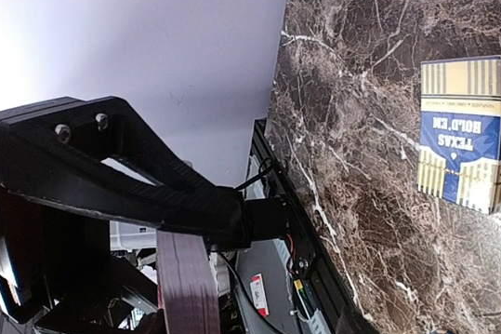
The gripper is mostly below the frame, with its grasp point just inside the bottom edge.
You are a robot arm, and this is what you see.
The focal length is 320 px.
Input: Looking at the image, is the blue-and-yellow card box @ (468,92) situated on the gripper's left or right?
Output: Right, judging by the image.
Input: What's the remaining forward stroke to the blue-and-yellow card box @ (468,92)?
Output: The blue-and-yellow card box @ (468,92): 98 millimetres.
